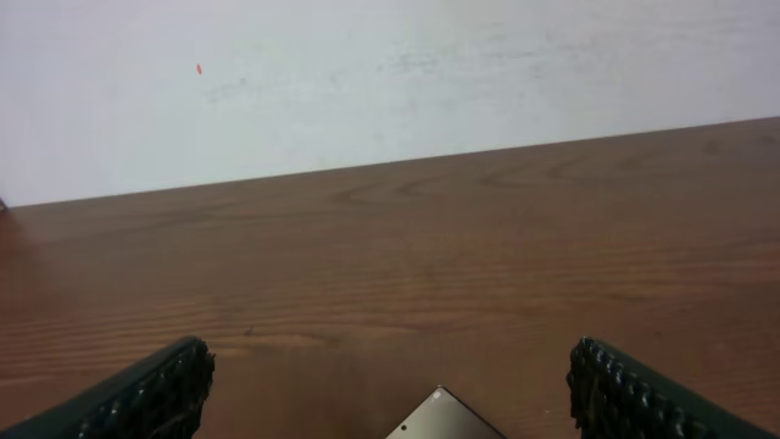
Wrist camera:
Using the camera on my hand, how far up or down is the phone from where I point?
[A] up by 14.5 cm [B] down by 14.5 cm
[B] down by 14.5 cm

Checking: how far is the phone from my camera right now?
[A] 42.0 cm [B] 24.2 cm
[B] 24.2 cm

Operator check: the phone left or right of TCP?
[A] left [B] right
[B] right

